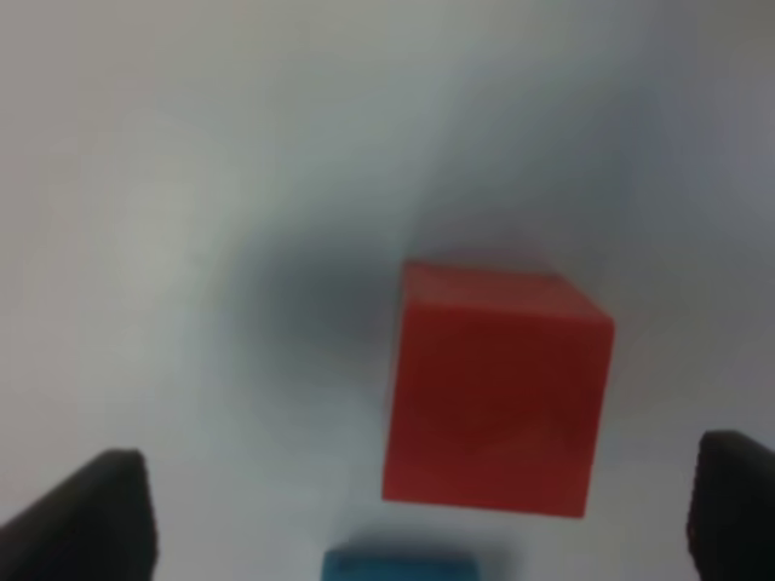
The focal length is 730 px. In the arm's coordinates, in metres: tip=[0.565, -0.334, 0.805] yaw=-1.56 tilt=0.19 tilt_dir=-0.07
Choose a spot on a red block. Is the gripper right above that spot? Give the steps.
Red block: pixel (497, 387)
Where the gripper would land: (410, 456)
Offset right in the picture ≈ 0.016 m
Offset up in the picture ≈ 0.013 m
Picture right, in the arm's axes = (cos(yaw), sin(yaw)) = (cos(-1.56), sin(-1.56)) = (0.011, -1.000)
Picture up, in the arm's axes = (-sin(yaw), cos(yaw)) = (1.000, 0.011)
Move = offset right × picture right + offset up × picture up = 0.016 × (0.011, -1.000) + 0.013 × (1.000, 0.011) = (0.013, -0.016) m
Goal = tip + move = (0.565, -0.334) + (0.013, -0.016) = (0.578, -0.350) m
Distance to move = √(0.013² + (-0.016)²) = 0.021 m
Lined up (within 0.02 m)? 0.021 ≥ 0.02, so no
